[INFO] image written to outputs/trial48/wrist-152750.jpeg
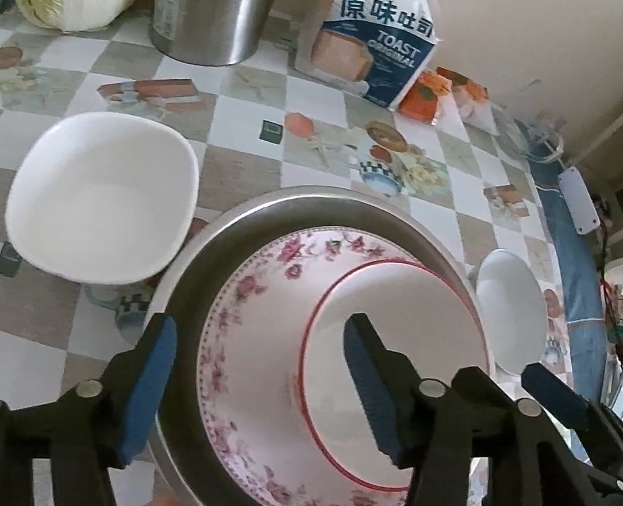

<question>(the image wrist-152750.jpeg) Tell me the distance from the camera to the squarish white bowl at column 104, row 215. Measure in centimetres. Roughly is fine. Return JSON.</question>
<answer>{"result_cm": 22}</answer>
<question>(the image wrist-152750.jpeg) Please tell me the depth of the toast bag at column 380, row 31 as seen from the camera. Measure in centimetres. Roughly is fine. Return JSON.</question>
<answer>{"result_cm": 29}</answer>
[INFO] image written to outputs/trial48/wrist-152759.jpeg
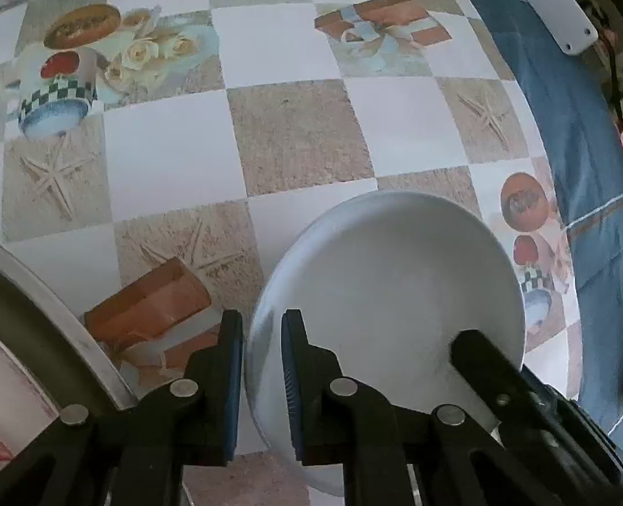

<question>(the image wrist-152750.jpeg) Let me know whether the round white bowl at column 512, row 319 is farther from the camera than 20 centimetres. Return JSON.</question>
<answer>{"result": true}</answer>
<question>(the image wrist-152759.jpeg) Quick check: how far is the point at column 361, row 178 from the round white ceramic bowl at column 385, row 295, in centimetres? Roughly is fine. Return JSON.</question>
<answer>{"result_cm": 6}</answer>
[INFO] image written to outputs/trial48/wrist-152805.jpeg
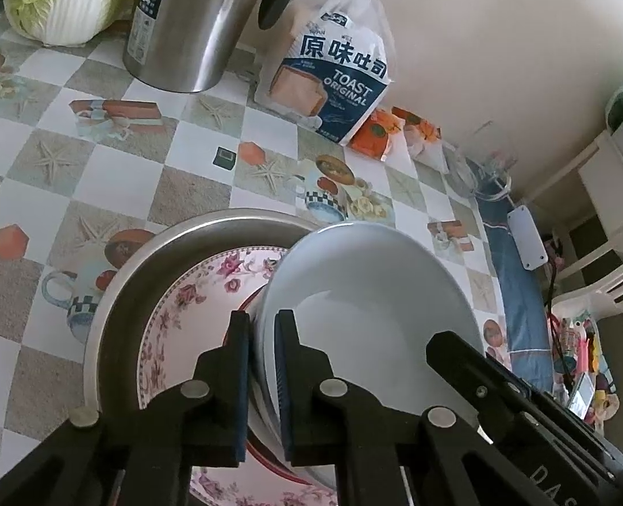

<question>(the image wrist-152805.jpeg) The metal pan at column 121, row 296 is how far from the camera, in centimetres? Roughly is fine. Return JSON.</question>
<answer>{"result_cm": 17}</answer>
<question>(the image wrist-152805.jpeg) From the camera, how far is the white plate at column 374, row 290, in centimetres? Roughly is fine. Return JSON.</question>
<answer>{"result_cm": 17}</answer>
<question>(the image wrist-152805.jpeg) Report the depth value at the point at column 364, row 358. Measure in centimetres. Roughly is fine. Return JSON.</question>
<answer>{"result_cm": 16}</answer>
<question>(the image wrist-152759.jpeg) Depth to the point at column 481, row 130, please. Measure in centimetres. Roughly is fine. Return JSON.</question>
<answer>{"result_cm": 20}</answer>
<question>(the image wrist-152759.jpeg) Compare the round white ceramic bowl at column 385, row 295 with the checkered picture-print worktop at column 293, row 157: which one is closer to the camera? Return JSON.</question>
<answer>{"result": "round white ceramic bowl"}</answer>
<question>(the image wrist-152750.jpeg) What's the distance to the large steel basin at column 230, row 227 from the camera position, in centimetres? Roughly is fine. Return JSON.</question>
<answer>{"result_cm": 19}</answer>
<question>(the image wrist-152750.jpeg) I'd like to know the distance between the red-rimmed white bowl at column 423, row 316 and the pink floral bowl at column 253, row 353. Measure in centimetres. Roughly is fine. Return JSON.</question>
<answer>{"result_cm": 10}</answer>
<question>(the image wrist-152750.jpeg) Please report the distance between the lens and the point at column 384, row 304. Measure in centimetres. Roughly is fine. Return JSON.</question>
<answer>{"result_cm": 19}</answer>
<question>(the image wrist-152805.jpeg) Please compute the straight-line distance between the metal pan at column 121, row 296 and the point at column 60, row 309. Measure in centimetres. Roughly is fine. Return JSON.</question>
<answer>{"result_cm": 7}</answer>
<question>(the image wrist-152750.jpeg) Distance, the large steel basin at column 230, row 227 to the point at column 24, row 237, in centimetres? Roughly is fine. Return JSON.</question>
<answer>{"result_cm": 12}</answer>
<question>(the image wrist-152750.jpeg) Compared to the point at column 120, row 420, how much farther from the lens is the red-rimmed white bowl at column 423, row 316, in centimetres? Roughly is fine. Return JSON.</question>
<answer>{"result_cm": 13}</answer>
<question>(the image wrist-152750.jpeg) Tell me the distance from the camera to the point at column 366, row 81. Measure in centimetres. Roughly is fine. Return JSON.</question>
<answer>{"result_cm": 35}</answer>
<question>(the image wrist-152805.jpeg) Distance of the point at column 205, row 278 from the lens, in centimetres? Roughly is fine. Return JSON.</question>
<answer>{"result_cm": 21}</answer>
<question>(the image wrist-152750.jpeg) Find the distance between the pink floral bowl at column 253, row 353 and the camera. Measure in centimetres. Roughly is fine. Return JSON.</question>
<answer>{"result_cm": 20}</answer>
